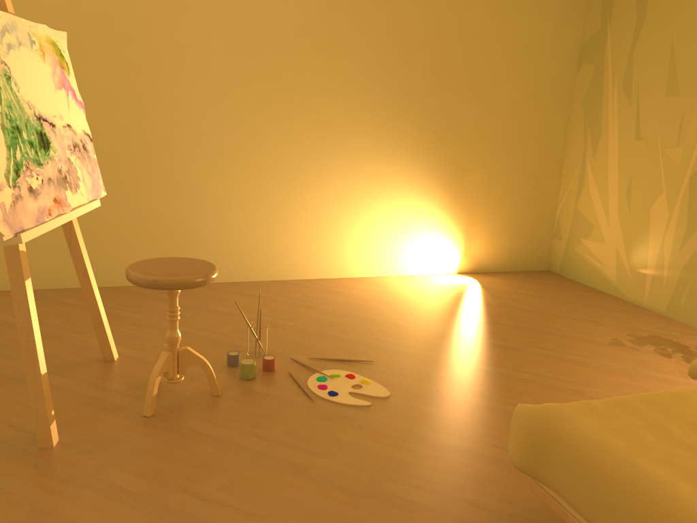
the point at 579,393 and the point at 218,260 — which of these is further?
the point at 218,260

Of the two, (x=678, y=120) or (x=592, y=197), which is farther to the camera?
(x=592, y=197)

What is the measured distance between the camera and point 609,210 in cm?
445

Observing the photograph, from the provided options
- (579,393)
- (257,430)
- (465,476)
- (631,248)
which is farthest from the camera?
(631,248)

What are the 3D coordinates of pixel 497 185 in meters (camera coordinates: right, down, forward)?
(1.17, -0.59, 4.73)

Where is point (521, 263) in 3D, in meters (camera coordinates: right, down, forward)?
(1.43, 0.02, 4.99)

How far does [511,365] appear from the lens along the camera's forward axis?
3021 mm

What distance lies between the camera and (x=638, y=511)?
1.29m

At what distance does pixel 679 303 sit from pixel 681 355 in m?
0.72

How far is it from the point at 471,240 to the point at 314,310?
1676mm

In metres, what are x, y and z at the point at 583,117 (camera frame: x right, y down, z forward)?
(1.82, -1.11, 4.67)

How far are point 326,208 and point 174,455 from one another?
8.18 ft

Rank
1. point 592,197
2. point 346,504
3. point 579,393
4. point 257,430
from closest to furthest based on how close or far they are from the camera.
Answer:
point 346,504 < point 257,430 < point 579,393 < point 592,197

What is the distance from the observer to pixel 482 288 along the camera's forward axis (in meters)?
4.41

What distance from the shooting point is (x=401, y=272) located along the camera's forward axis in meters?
4.62

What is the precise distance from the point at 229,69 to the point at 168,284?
2.10 metres

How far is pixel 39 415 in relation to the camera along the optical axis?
2.05 m

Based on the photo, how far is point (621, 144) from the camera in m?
4.32

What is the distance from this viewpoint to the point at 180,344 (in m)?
3.02

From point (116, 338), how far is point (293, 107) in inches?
75.0

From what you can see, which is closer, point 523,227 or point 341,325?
point 341,325

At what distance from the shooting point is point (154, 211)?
388 cm

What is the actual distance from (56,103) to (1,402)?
119 centimetres
